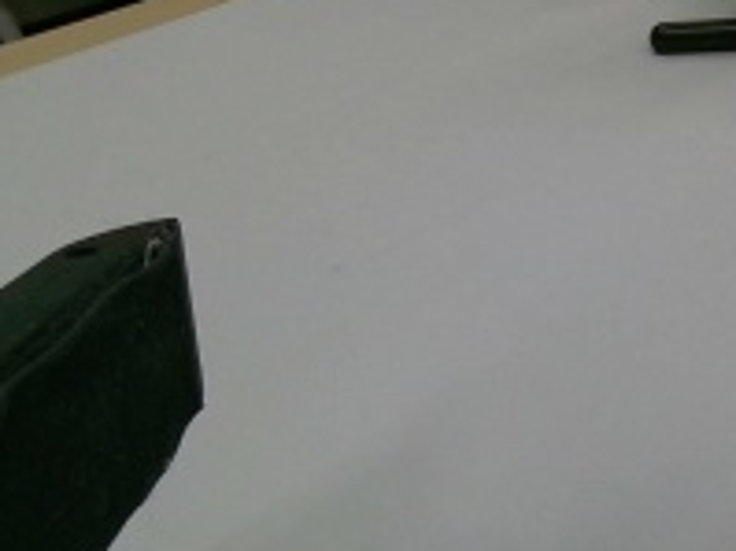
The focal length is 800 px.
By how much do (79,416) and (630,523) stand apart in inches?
4.47

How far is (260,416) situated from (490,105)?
0.510 ft

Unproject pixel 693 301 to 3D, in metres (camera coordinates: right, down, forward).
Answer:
(0.084, 0.007, 0.197)

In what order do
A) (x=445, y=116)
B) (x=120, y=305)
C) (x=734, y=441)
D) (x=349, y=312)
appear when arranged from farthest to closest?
1. (x=445, y=116)
2. (x=349, y=312)
3. (x=734, y=441)
4. (x=120, y=305)

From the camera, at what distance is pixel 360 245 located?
0.241 meters

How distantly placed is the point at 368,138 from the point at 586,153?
7.9cm

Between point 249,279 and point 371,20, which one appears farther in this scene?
point 371,20

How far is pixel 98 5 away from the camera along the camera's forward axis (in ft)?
5.304

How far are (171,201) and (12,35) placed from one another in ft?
4.742

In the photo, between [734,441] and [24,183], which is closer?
[734,441]

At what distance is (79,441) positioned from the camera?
79mm

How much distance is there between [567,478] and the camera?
165 mm

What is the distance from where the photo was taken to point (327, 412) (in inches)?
7.58

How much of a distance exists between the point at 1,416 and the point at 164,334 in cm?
2.5

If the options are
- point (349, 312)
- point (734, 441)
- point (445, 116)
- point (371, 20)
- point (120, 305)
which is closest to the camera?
point (120, 305)

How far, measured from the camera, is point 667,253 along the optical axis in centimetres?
21.4

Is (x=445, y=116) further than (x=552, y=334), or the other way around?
(x=445, y=116)

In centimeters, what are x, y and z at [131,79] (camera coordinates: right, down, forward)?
(-9.7, -8.3, 36.1)

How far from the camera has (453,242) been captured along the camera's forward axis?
0.772ft

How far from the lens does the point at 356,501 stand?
17.2cm

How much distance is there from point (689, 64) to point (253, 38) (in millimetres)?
198

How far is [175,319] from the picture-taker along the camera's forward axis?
0.310ft

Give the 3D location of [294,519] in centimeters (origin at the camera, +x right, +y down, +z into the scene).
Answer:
(-1.4, 5.0, 17.2)
